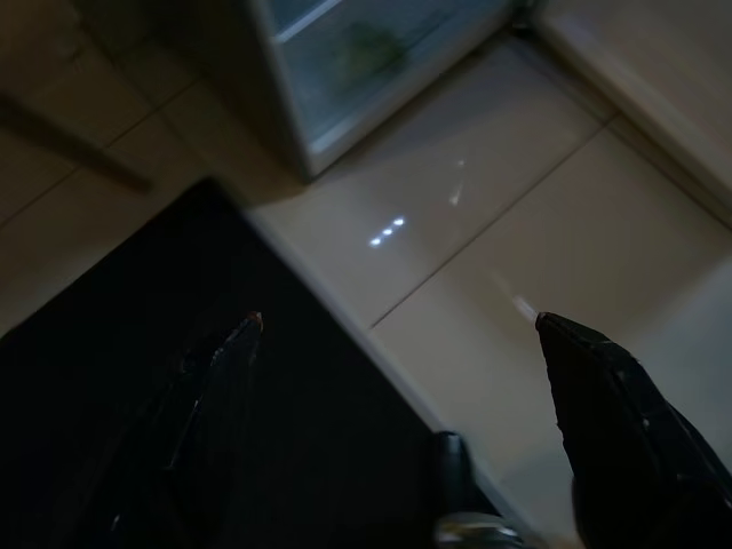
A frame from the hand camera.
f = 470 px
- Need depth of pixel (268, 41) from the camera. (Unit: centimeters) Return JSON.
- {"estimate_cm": 44.6}
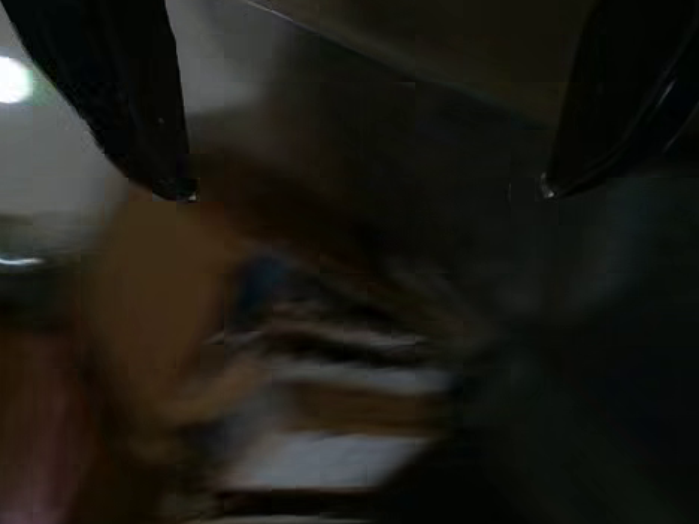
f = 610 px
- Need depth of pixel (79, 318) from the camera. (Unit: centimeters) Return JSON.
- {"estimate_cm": 89.3}
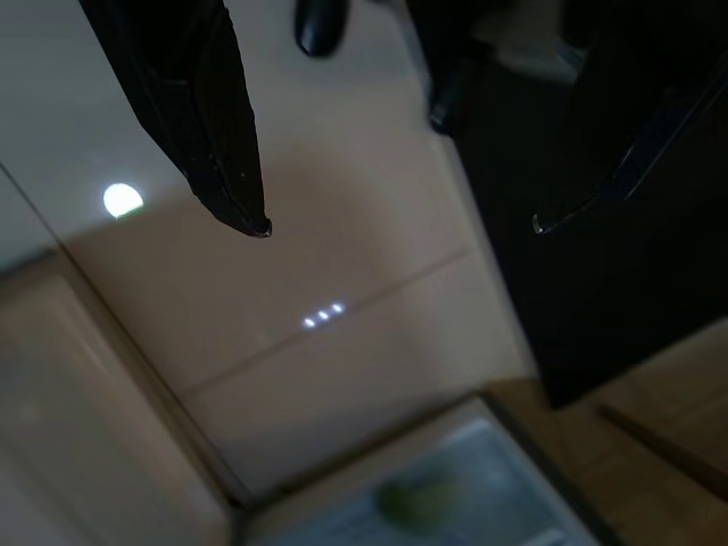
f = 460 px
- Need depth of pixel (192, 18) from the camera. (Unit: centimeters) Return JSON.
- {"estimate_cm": 6.8}
